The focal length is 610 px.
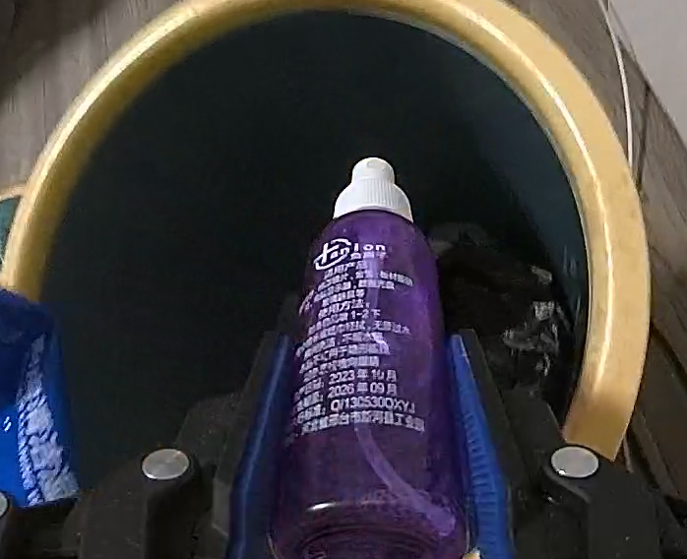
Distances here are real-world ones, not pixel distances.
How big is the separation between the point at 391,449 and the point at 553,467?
0.091 feet

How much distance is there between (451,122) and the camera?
26.8 centimetres

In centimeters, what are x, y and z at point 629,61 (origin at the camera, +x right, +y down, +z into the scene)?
(22.2, -16.5, 40.9)

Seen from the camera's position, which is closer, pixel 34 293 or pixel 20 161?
pixel 34 293

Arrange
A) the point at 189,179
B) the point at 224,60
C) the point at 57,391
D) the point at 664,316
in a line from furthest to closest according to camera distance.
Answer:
the point at 664,316 > the point at 189,179 > the point at 224,60 > the point at 57,391

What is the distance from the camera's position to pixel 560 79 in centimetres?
16.3

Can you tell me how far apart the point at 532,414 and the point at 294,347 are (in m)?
0.049

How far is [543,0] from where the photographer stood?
0.452 m

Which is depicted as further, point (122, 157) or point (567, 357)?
point (567, 357)

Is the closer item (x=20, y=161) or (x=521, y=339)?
(x=521, y=339)

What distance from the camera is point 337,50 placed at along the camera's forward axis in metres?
0.240

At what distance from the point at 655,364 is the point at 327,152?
258 mm

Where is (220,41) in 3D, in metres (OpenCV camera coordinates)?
(-0.053, -0.100, 0.241)

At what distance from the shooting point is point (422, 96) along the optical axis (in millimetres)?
255

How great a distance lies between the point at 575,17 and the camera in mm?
439

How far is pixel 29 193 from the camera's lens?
25.2 cm

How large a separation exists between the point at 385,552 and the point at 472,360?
0.038 metres

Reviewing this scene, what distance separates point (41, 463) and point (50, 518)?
73 millimetres

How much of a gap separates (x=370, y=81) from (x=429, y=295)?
0.516ft

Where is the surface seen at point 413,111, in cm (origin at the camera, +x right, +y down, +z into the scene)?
(3.3, -7.8, 27.2)

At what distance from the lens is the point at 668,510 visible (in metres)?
0.071

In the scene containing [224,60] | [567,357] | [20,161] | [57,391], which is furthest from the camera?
[20,161]

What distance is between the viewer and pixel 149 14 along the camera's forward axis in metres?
0.652
